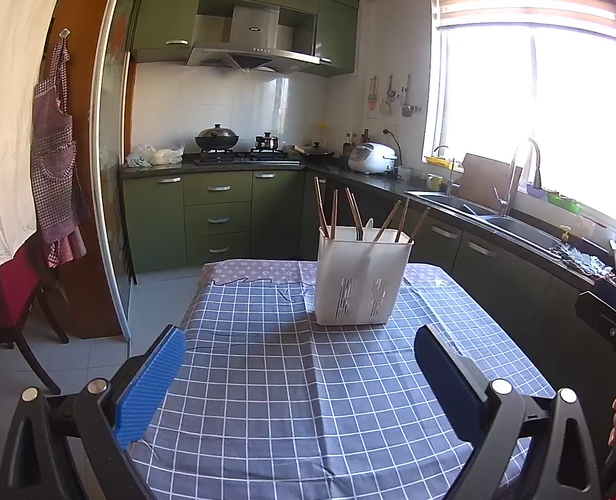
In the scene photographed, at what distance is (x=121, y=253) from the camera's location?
140.5 centimetres

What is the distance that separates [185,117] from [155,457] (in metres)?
2.260

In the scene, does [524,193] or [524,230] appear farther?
[524,193]

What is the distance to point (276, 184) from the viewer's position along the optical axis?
6.322 feet

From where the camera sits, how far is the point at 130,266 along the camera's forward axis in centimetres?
166.2

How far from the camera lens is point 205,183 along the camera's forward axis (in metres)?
1.678

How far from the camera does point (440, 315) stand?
509 millimetres

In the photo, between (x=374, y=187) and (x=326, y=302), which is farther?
(x=374, y=187)

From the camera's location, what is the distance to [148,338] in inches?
50.17

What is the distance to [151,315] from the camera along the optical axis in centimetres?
144.9

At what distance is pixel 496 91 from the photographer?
119.9cm

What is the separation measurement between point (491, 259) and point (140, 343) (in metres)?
1.674

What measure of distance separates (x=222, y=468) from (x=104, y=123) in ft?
4.861

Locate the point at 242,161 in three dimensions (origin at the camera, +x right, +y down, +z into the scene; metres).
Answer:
(-0.444, -0.610, 1.810)

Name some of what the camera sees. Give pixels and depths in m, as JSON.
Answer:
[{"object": "blue checked cloth", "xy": [302, 407], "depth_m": 0.305}]

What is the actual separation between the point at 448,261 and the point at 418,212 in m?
0.254

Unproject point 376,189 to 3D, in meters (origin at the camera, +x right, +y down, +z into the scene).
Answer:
(0.351, -0.312, 1.375)
